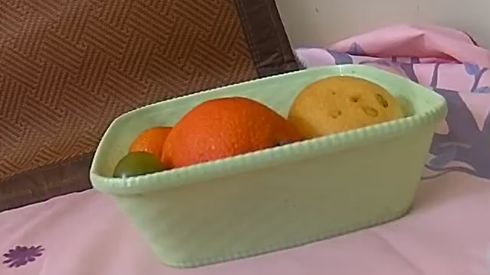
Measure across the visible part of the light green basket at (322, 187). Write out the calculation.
True size ~ 14.5 cm
Edge pixels: (114, 199), (436, 126)
Size in the image = sqrt((436 - 114)**2 + (199 - 126)**2) = 330 px
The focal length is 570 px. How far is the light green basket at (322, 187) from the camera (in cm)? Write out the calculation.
Distance = focal length * true size / size in the image = 570 * 14.5 / 330 = 25.0 cm
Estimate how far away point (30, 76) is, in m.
0.475
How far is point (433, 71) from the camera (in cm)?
47.1
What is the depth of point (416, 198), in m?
0.270
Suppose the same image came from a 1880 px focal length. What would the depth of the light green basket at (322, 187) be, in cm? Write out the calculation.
Distance = focal length * true size / size in the image = 1880 * 14.5 / 330 = 82.6 cm
